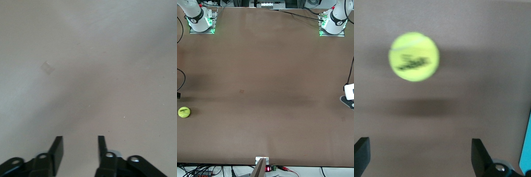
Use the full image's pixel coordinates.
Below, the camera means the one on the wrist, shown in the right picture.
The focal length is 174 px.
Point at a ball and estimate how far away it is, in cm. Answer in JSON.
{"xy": [414, 56], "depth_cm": 20.9}
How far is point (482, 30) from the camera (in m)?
0.272
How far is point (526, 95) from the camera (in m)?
0.300
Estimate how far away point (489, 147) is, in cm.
32.1
